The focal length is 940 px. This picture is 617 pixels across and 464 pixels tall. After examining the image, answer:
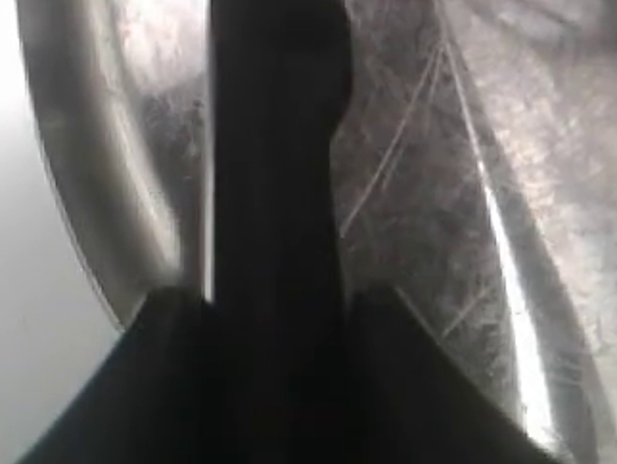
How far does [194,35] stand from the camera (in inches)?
9.83

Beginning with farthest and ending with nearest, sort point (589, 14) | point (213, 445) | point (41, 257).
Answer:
point (41, 257), point (589, 14), point (213, 445)

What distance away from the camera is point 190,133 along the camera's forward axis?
0.254 meters

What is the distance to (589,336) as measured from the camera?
7.34 inches

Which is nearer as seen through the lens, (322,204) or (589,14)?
(322,204)

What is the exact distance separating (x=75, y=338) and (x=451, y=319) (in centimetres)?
15.3

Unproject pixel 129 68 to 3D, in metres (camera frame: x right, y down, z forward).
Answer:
(-0.051, -0.047, 0.266)

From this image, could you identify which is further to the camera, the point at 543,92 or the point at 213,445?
the point at 543,92

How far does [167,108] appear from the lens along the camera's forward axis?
0.258 m

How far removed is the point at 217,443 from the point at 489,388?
10.9 centimetres

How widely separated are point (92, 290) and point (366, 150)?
125mm

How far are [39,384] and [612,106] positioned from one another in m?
0.232

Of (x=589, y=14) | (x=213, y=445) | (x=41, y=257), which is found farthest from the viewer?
(x=41, y=257)

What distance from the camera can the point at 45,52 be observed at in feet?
0.944

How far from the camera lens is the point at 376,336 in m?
0.104

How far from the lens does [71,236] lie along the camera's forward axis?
0.301 meters

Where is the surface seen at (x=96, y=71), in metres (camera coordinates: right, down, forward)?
(-0.063, -0.047, 0.275)

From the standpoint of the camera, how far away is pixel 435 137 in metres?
0.203

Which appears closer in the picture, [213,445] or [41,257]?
[213,445]

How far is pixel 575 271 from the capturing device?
0.186 m

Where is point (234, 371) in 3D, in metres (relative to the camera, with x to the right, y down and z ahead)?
(-0.008, 0.016, 0.107)

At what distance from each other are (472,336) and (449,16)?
0.067m

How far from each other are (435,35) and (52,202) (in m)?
0.164
